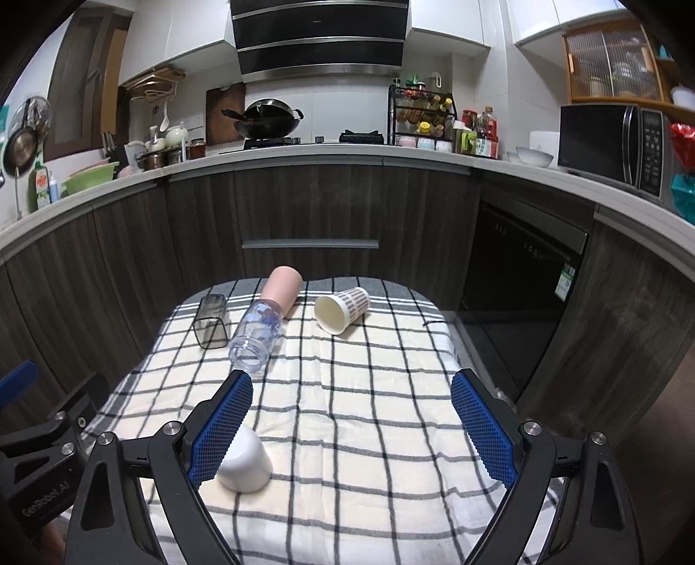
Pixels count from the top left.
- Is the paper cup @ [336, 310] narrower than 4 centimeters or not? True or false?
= false
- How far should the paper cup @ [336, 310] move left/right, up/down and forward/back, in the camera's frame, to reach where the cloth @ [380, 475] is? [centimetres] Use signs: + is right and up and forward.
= [5.6, -17.4, -20.2]
